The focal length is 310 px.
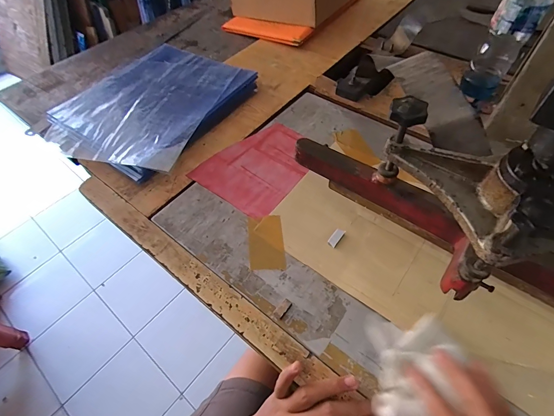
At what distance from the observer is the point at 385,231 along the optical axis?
428 millimetres

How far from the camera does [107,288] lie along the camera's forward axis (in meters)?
1.369

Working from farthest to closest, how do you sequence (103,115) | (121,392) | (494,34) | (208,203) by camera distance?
(121,392) > (103,115) > (494,34) > (208,203)

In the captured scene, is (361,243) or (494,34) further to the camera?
(494,34)

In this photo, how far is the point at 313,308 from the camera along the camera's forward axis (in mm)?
369

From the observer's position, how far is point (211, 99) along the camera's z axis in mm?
591

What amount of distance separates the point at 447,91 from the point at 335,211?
20.4 cm

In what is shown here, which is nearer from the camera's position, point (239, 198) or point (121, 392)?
point (239, 198)

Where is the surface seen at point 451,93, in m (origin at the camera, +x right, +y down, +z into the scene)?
(0.210, -0.137, 0.369)

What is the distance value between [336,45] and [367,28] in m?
0.120

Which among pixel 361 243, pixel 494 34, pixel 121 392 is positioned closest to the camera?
pixel 361 243

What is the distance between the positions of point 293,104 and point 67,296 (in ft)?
4.419

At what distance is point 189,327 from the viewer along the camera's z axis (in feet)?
4.187

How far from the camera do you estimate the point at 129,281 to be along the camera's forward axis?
4.579ft

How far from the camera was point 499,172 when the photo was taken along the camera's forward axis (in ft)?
0.861

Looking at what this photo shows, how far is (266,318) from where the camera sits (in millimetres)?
368

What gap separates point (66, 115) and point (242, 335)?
53.6cm

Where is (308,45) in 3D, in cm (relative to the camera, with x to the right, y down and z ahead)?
(7.6, -39.7, 75.4)

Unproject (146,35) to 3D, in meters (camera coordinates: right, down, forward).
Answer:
(-0.351, -0.465, 0.831)

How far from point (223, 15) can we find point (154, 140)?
2.014 feet

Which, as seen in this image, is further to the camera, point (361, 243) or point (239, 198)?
point (239, 198)

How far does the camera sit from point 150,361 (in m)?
1.225

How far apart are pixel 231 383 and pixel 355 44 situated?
2.627 feet
